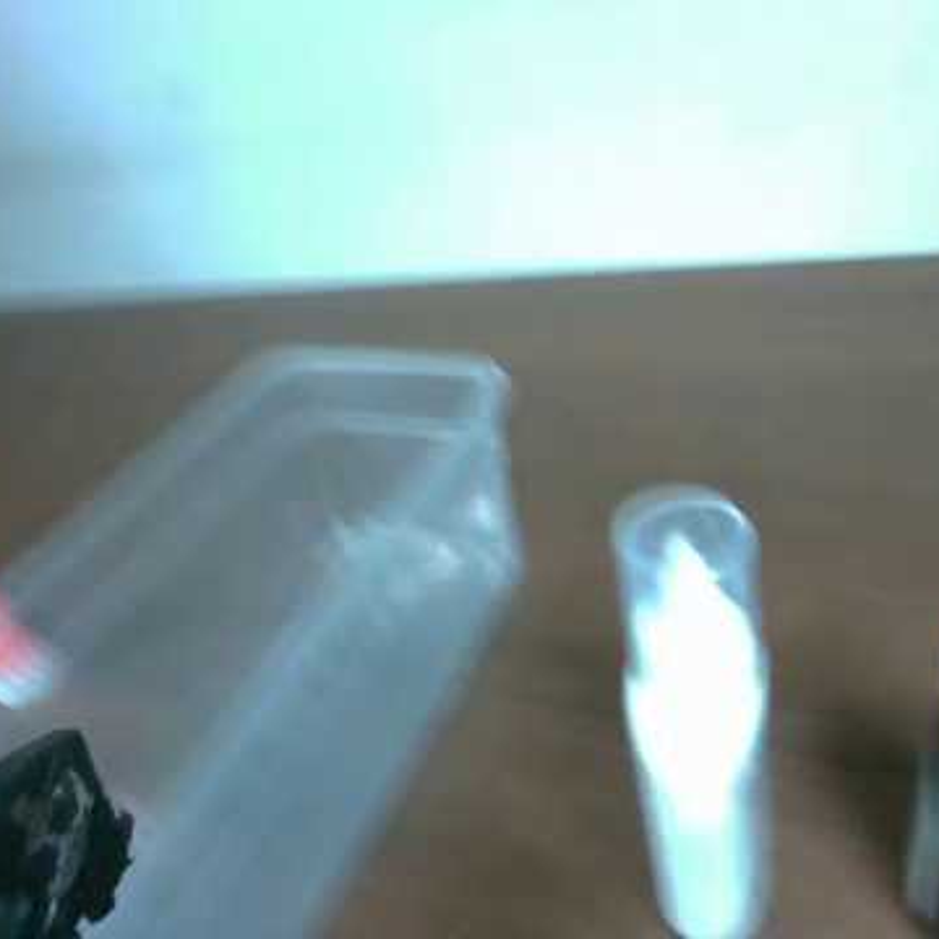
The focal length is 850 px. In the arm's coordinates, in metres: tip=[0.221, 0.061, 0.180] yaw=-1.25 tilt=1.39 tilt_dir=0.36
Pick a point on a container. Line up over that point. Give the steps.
Container: at (264, 590)
Going straight down, the gripper lands: below the picture
Error right in the picture: about -0.161 m
Error up in the picture: about 0.248 m
Picture right, in the arm's axes = (cos(yaw), sin(yaw)) = (cos(-1.25), sin(-1.25)) = (0.315, -0.949)
Picture up, in the arm's axes = (-sin(yaw), cos(yaw)) = (0.949, 0.315)
Move = error right * picture right + error up * picture up = -0.161 * (0.315, -0.949) + 0.248 * (0.949, 0.315) = (0.185, 0.231) m
Goal = tip + move = (0.221, 0.061) + (0.185, 0.231) = (0.406, 0.292) m
Distance to move = sqrt(0.185^2 + 0.231^2) = 0.296 m
Lined up before the move (within 0.02 m)? 0.296 >= 0.02, so no
